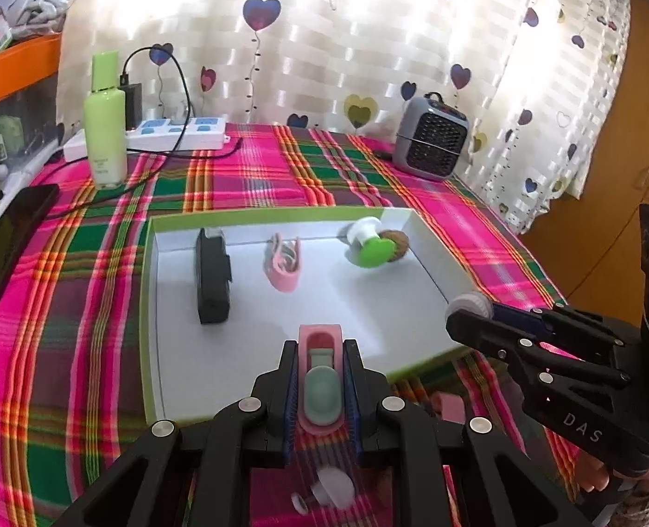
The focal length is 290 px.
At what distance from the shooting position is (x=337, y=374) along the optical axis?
0.10 m

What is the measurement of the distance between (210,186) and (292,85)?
0.982ft

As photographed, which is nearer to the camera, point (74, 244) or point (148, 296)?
point (148, 296)

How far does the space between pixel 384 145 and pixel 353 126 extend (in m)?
0.08

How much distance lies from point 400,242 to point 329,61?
1.330 feet

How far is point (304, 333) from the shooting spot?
115 mm

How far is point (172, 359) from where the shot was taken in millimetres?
147

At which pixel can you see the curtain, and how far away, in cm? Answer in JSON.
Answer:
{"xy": [320, 54], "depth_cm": 41.6}

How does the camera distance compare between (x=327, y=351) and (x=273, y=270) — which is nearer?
(x=327, y=351)

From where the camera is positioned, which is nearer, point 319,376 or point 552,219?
point 319,376

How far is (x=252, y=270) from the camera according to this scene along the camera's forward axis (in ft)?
0.70

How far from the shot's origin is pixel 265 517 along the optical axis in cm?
9.9

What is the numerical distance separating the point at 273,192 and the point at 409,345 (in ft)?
0.67

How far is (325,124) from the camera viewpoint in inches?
20.87

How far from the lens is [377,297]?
0.23 metres

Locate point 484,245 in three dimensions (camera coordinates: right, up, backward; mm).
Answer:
(218, 26, -345)

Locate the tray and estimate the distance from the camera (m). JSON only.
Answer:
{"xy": [148, 286], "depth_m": 0.154}

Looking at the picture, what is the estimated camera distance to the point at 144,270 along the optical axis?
0.15 meters

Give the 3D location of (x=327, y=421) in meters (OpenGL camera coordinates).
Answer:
(0.001, -0.057, -0.092)
